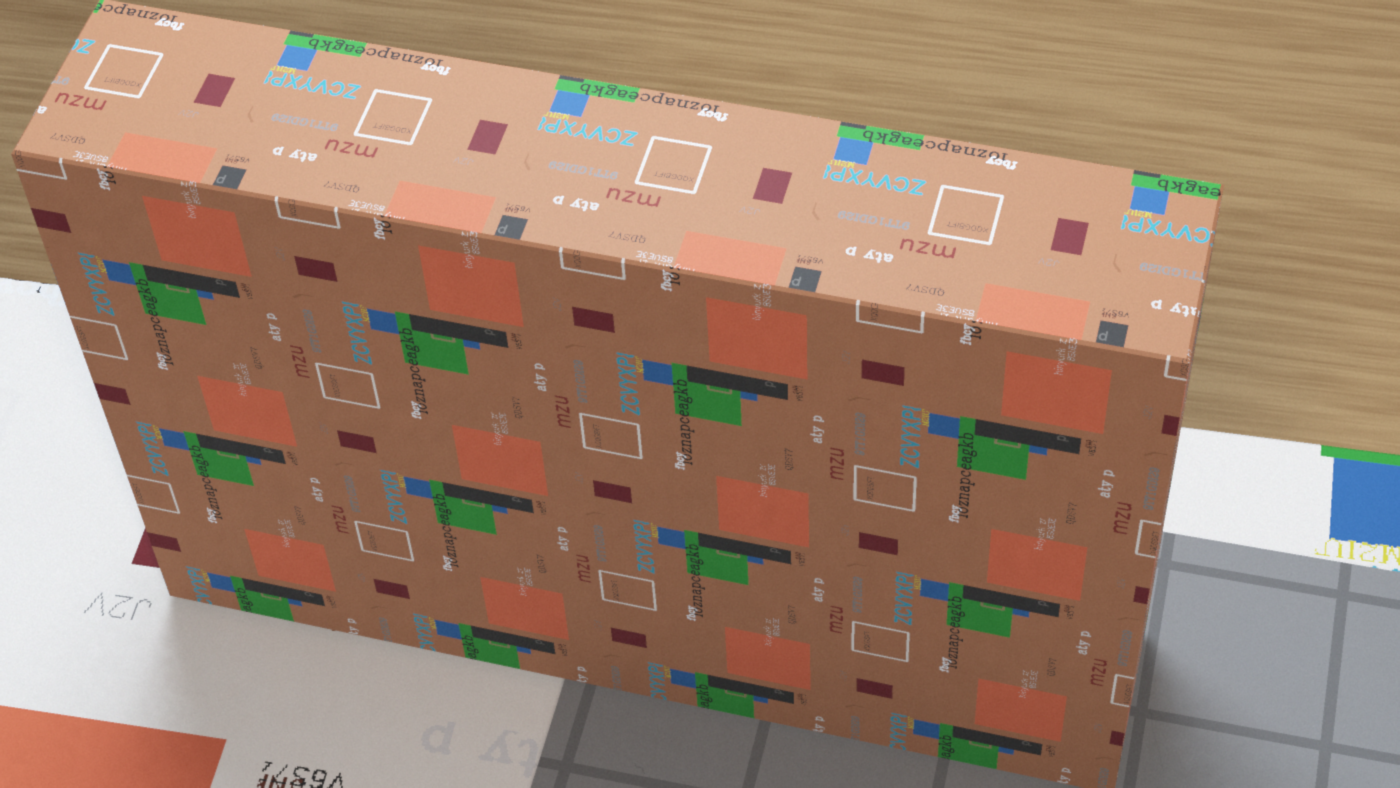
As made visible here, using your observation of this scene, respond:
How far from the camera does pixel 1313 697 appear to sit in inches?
29.90

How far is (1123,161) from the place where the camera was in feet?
5.948

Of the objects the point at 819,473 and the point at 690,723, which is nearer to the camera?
the point at 819,473

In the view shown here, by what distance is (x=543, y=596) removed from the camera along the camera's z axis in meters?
0.739

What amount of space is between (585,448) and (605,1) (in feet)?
4.232

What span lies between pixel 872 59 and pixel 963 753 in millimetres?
1187

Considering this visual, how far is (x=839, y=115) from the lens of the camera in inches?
72.83

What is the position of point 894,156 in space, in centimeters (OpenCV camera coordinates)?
(4.6, -5.7, 62.8)

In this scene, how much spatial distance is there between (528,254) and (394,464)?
10.9cm

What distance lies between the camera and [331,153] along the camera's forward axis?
63.6 centimetres

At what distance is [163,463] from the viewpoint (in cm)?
73.6

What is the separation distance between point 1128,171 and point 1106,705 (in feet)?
0.526

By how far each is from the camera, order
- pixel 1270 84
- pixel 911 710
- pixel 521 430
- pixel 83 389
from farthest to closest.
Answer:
pixel 1270 84 > pixel 83 389 > pixel 911 710 > pixel 521 430

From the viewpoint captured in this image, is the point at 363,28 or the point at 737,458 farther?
the point at 363,28

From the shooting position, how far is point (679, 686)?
0.758 metres

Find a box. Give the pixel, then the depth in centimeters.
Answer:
[631,379], 64.7 centimeters

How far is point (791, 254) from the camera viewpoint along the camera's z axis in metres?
0.610

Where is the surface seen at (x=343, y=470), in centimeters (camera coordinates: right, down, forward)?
(-9.7, 2.1, 71.4)
